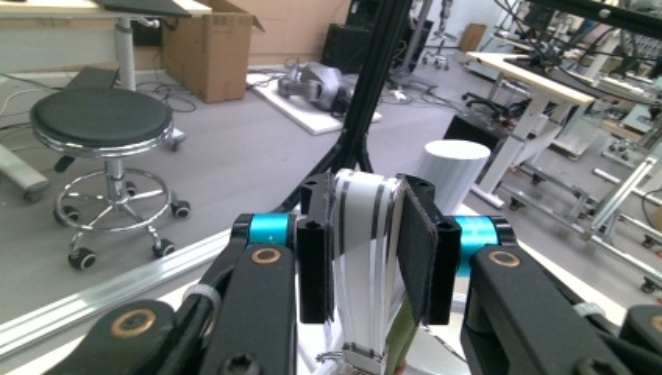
Q: what is distance of pixel x=575, y=138 to the camera
(in metres) Round it. Number only.
A: 3.2
Q: Which has the larger distance to the camera, pixel x=556, y=175 or pixel x=21, y=110?
A: pixel x=556, y=175
Q: Does pixel x=220, y=99 appear closer to the camera than pixel x=491, y=75 in this picture?
A: yes
Q: Can you tell me which is farther away, pixel x=119, y=192 or pixel x=277, y=125?
A: pixel x=277, y=125
Q: How far is pixel x=556, y=175 to pixel x=220, y=99, in metres? Round it. Number only.
A: 2.4
